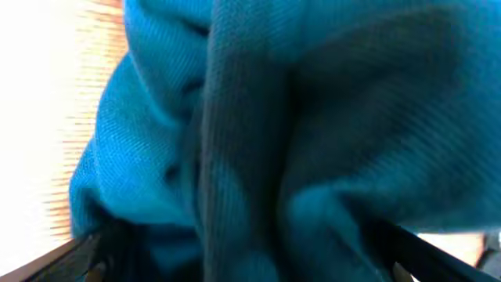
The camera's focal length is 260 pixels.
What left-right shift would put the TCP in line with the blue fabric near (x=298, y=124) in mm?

From here, 19 mm to the right.

